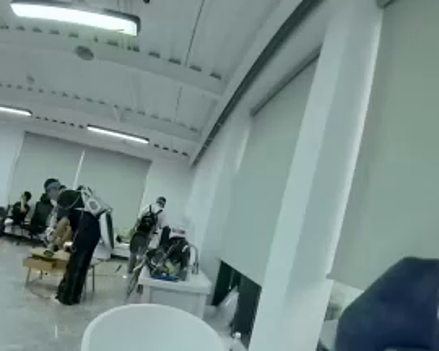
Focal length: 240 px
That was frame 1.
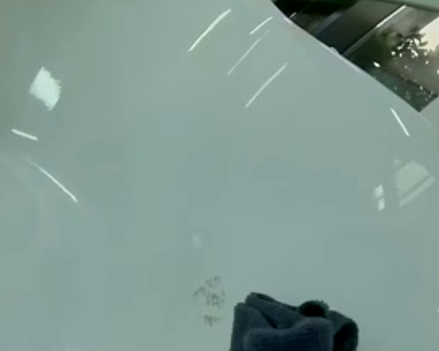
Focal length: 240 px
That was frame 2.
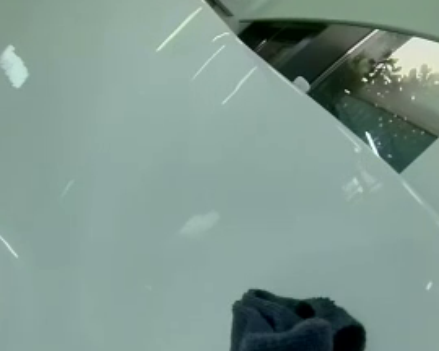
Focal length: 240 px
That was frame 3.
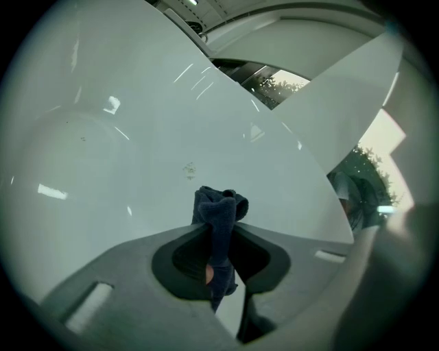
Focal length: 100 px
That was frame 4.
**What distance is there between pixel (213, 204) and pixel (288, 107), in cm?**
28 cm

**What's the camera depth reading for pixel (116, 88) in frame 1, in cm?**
386 cm

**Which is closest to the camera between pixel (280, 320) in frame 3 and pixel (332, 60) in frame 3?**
Pixel (280, 320) in frame 3

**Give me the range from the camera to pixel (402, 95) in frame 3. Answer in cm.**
69 cm

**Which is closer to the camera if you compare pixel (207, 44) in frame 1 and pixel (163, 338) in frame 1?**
Pixel (163, 338) in frame 1

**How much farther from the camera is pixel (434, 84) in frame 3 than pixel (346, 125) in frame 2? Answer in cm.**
36 cm

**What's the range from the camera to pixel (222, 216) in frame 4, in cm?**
8 cm

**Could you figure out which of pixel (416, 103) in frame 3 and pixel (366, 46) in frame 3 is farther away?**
Pixel (366, 46) in frame 3

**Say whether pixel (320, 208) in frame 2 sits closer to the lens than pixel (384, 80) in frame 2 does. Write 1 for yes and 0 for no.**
1

